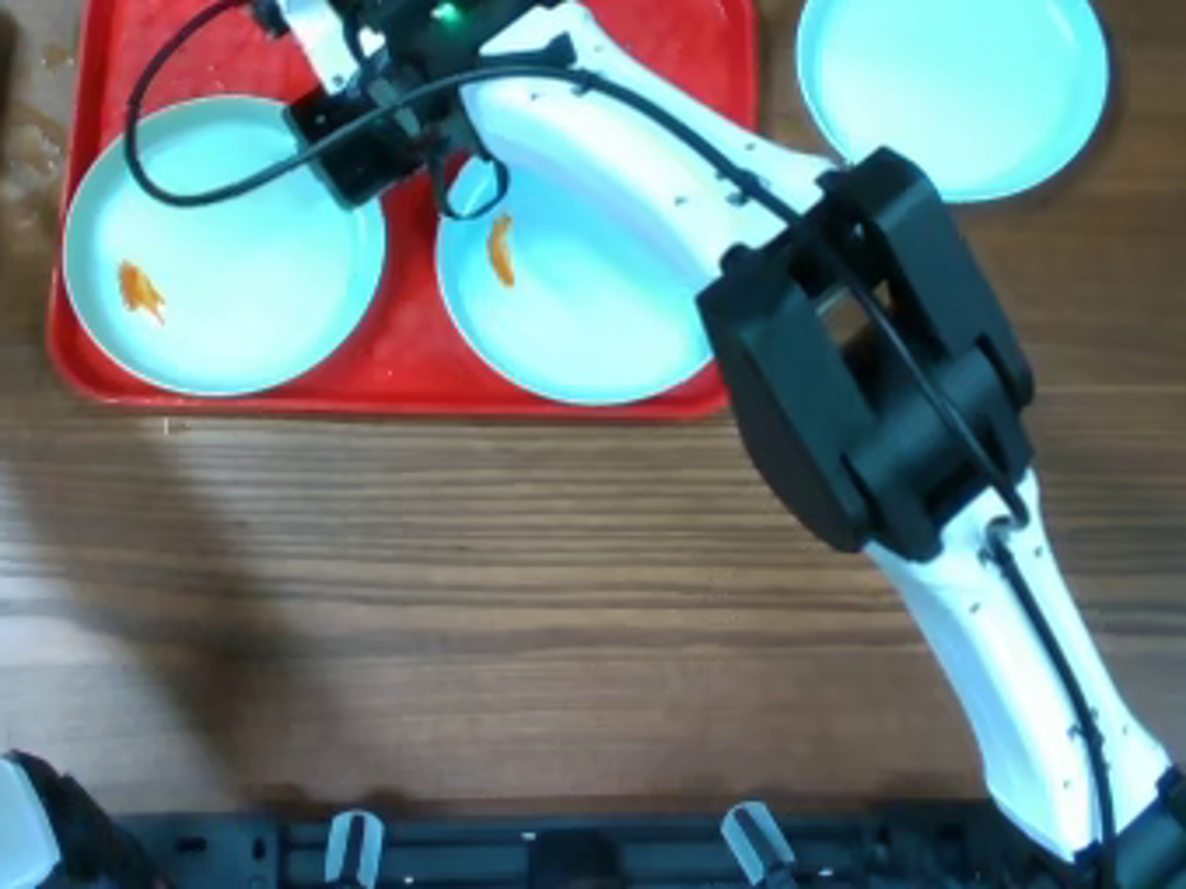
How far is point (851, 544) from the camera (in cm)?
58.3
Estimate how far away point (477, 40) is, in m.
0.676
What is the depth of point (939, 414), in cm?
57.0
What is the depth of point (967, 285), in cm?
56.3
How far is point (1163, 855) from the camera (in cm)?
68.5
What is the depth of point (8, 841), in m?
0.643
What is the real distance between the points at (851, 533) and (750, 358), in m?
0.084
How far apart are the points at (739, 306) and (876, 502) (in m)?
0.094
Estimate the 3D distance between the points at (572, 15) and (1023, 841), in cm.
41.4
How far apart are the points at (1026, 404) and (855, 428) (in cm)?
7.8
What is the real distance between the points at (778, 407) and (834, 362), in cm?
2.5
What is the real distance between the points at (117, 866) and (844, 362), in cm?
41.1
